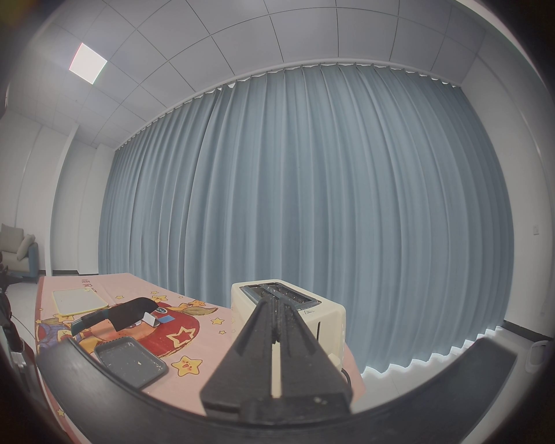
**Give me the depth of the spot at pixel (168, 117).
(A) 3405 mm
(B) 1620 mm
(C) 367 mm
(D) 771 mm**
B

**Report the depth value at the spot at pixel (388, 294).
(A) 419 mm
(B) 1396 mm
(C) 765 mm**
C

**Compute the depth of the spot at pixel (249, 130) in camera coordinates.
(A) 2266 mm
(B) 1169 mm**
B

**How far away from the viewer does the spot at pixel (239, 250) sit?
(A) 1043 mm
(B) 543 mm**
A

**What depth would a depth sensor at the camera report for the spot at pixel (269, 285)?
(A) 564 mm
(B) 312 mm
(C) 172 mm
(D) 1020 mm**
B

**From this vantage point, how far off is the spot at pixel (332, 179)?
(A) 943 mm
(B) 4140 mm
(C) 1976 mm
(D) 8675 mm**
A

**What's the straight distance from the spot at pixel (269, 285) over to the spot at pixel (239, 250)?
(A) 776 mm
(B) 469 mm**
A

